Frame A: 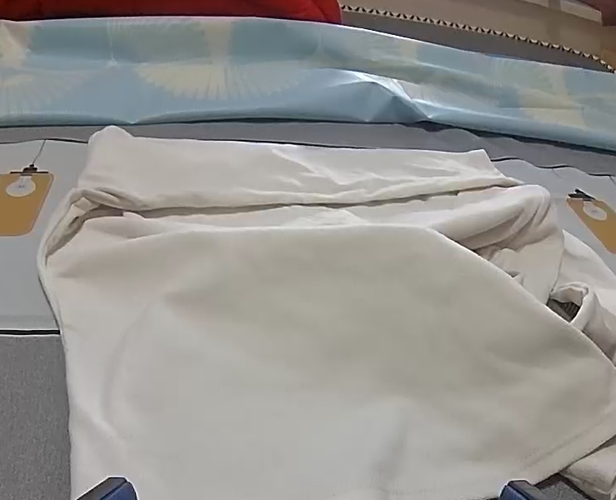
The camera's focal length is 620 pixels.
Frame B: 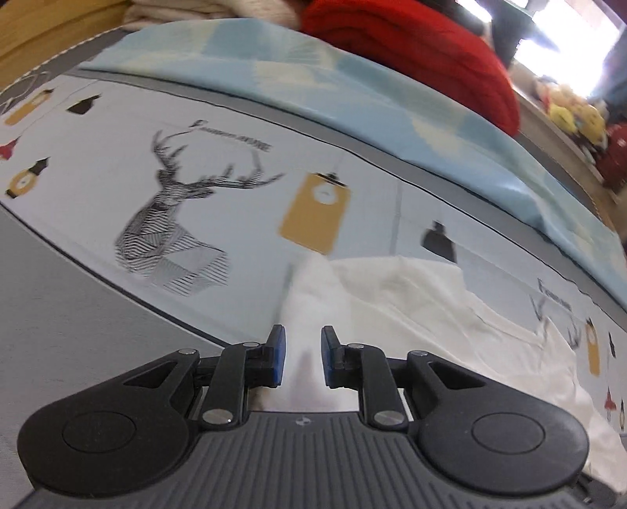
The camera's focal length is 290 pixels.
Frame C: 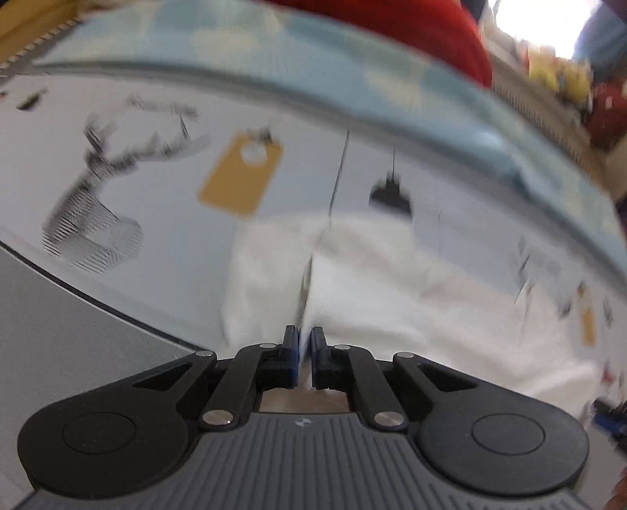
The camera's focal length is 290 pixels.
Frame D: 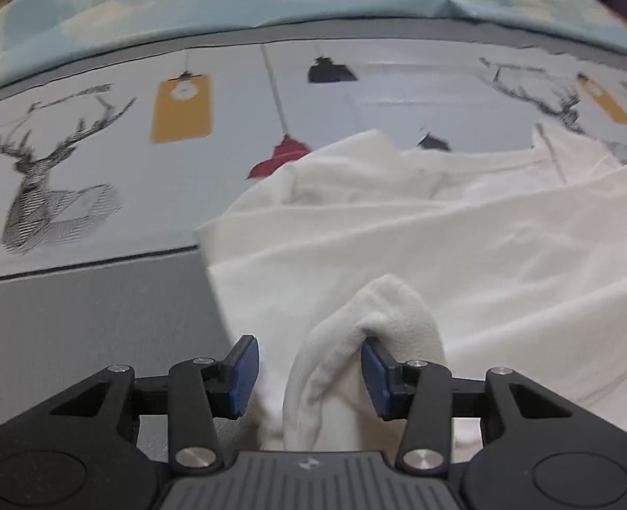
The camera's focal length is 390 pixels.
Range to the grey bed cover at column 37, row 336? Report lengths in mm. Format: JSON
{"result_mm": 210}

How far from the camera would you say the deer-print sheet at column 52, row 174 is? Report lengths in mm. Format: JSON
{"result_mm": 294}

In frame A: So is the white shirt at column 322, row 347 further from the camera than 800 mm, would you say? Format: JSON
{"result": false}

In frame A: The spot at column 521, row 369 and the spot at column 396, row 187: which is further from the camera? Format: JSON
{"result": "spot at column 396, row 187"}

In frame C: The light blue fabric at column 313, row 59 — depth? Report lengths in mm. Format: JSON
{"result_mm": 399}

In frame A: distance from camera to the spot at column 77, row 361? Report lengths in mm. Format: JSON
{"result_mm": 371}

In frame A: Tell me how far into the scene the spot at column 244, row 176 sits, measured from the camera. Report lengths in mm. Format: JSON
{"result_mm": 593}

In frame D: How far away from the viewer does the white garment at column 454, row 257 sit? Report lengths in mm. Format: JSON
{"result_mm": 230}

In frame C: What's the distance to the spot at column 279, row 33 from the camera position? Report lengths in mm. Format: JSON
{"result_mm": 406}

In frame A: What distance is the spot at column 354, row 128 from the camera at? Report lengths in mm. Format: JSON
{"result_mm": 791}

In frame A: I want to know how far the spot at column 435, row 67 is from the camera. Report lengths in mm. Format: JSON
{"result_mm": 959}

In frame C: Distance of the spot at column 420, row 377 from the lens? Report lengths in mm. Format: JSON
{"result_mm": 80}

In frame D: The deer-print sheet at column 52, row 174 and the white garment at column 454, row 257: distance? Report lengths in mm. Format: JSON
{"result_mm": 340}

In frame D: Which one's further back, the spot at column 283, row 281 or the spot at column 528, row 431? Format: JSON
{"result": "spot at column 283, row 281"}

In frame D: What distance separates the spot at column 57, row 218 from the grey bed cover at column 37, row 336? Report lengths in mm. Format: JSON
{"result_mm": 105}

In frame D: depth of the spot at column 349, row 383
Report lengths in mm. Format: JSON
{"result_mm": 154}

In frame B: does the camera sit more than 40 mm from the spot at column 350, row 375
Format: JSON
{"result": true}

